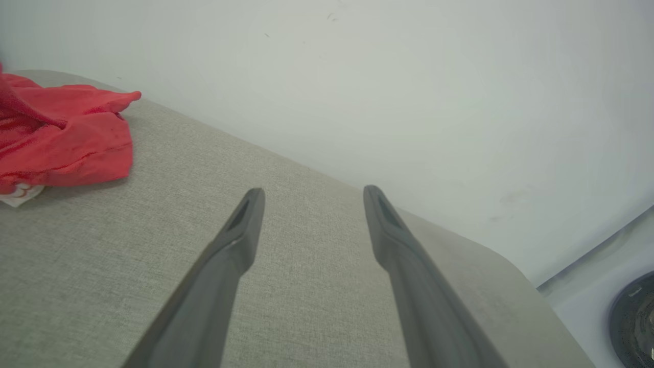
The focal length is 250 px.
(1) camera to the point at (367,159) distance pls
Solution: 68.4cm
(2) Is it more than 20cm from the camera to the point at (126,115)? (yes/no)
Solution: Yes
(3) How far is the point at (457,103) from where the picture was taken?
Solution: 61.9cm
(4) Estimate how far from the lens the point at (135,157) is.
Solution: 28.4cm
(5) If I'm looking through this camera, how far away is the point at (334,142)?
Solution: 65.5cm
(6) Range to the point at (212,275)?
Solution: 6.8cm
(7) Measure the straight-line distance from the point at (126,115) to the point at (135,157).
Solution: 10.9cm
